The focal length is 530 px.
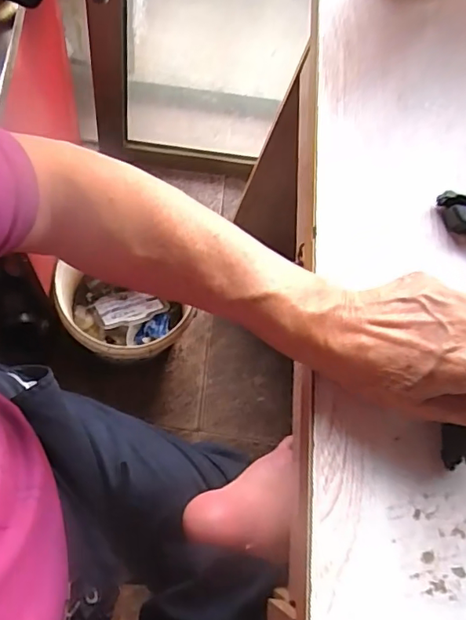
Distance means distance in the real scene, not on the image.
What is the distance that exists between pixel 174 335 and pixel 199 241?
1.879 feet

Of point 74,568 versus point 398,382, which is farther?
point 74,568

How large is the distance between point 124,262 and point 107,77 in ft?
1.57

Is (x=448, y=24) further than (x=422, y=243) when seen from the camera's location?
Yes

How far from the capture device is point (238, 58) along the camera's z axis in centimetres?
131.3

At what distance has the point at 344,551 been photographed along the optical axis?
37.8cm

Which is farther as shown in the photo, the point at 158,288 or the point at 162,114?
the point at 162,114

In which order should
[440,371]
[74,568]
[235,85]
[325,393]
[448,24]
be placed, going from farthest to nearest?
[235,85]
[448,24]
[74,568]
[325,393]
[440,371]

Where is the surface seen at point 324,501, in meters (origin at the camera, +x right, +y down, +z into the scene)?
(0.055, 0.126, 0.383)

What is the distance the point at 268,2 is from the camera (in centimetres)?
119.2

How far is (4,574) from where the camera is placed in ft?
1.03

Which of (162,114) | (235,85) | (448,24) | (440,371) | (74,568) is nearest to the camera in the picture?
(440,371)

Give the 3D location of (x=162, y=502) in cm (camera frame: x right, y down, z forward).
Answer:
(-7.7, 19.1, 53.9)

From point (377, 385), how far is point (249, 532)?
0.792 feet

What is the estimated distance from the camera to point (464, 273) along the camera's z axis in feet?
1.49

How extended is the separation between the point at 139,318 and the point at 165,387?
175mm

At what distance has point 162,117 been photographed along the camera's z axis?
48.55 inches

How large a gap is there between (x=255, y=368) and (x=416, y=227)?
763mm

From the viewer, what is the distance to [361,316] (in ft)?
1.24

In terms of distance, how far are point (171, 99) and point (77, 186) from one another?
0.99 meters

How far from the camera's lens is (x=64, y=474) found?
1.608 ft

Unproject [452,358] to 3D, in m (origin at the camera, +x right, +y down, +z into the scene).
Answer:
(0.126, 0.027, 0.356)

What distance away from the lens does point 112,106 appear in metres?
0.77
